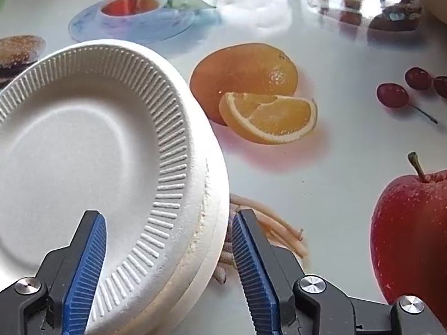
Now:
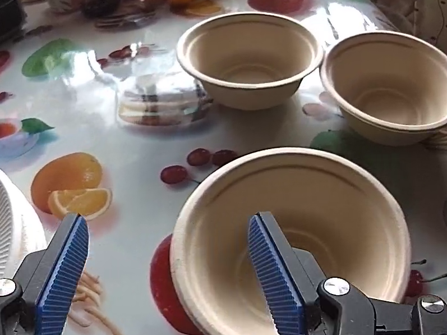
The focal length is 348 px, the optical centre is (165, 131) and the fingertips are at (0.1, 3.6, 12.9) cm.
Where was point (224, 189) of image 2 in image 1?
out of view
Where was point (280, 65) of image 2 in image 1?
out of view
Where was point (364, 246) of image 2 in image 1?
out of view
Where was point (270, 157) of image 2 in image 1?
out of view
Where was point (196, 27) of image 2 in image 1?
out of view
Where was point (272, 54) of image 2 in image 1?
out of view
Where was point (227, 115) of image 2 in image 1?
[439, 34]
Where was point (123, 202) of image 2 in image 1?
[330, 122]
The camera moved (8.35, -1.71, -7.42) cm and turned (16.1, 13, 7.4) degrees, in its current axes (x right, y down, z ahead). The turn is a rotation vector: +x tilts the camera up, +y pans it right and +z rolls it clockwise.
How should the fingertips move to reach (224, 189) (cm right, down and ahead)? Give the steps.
Match in image 1: out of view, so can't triangulate
Depth by eye: about 20.6 cm
Right of the camera = (x - centre x) * depth / focal length = (224 - 165) * 20.6 / 348 = 3.5 cm
Down from the camera = (y - centre y) * depth / focal length = (189 - 131) * 20.6 / 348 = 3.4 cm
From the fingertips = (right, down, depth) - fingertips = (3.5, 3.4, 20.6) - (0.1, 3.6, 12.9) = (3.4, -0.2, 7.7) cm
Is that point where the fingertips would close? no
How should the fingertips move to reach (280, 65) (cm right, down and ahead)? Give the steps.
Match in image 1: out of view, so can't triangulate
Depth by eye: about 32.8 cm
Right of the camera: about 11.4 cm
Down from the camera: about -6.5 cm
From the fingertips = (right, down, depth) - fingertips = (11.4, -6.5, 32.8) - (0.1, 3.6, 12.9) = (11.3, -10.1, 19.9) cm
Is that point where the fingertips would close? no
